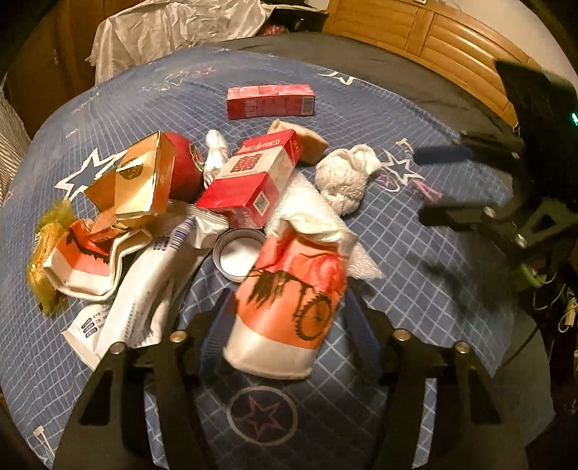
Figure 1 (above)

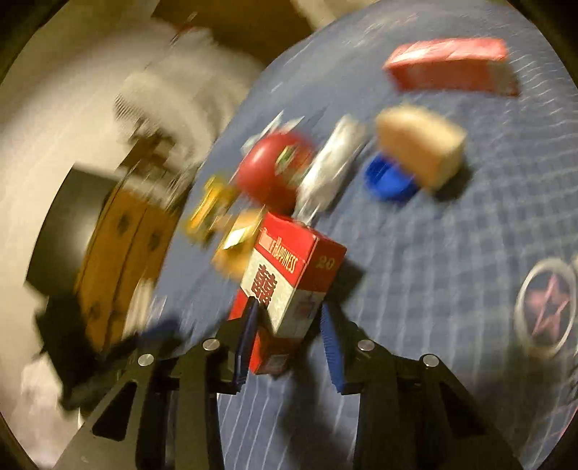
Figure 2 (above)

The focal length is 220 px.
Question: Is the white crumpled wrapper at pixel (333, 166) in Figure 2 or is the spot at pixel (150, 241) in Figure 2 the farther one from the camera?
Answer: the spot at pixel (150, 241) in Figure 2

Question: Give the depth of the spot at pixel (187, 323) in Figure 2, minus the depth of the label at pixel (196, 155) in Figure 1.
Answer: 0.107 meters

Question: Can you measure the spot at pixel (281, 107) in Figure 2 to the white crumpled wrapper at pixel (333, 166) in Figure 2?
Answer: around 0.330 meters

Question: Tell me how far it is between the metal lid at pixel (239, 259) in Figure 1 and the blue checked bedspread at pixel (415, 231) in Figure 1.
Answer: around 0.148 meters

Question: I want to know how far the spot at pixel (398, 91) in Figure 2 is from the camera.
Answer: around 0.182 meters

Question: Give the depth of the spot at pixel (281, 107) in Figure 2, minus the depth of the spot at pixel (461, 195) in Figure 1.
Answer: 0.175 meters

